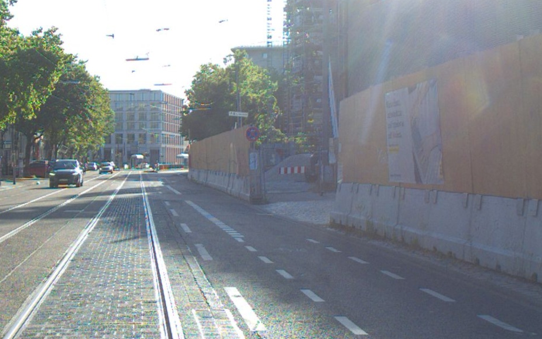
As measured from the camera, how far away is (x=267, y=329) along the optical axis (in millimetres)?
8924

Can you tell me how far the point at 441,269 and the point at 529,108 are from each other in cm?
250

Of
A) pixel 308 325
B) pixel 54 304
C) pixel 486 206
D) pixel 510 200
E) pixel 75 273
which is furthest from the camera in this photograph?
pixel 486 206

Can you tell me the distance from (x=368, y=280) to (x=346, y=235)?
7877 mm

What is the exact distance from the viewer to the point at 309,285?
1150cm

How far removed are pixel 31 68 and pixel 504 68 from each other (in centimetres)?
3801

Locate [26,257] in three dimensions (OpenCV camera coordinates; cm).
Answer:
(-378, 130, 1439)

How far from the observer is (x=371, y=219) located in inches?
812

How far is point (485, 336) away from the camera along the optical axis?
8.38m

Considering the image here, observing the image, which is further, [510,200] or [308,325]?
[510,200]

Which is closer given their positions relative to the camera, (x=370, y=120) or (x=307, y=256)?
(x=307, y=256)

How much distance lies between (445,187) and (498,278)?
13.3ft

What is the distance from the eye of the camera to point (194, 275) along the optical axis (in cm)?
1231

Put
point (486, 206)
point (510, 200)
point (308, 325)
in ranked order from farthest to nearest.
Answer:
point (486, 206) > point (510, 200) > point (308, 325)

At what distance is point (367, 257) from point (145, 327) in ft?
22.6

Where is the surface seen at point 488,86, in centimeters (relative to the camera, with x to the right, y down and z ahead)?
(314, -115, 1405)

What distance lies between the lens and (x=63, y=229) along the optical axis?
66.3 ft

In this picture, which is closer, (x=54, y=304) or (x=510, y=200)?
(x=54, y=304)

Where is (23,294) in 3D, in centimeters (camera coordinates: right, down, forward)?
(-282, 136, 1061)

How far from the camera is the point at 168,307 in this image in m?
9.83

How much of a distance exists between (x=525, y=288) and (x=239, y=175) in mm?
32718

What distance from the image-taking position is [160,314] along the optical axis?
9330mm

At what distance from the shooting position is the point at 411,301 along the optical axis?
10238 mm
